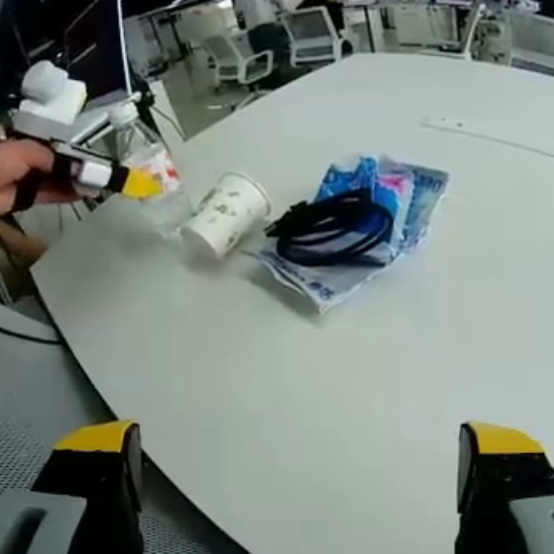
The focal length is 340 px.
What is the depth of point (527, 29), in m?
1.39
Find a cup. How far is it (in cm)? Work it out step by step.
Pixel: (236, 204)
Endpoints: (200, 248), (256, 184)
Apparent span = √((256 - 200)² + (248 - 184)²) = 85 px
Real span ≈ 8.8 cm
Depth = focal length · real span / apparent span = 340 · 8.8 / 85 = 35.2 cm
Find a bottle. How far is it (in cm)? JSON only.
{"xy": [140, 148], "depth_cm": 32.4}
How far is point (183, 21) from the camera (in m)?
4.20
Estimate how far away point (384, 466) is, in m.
0.18
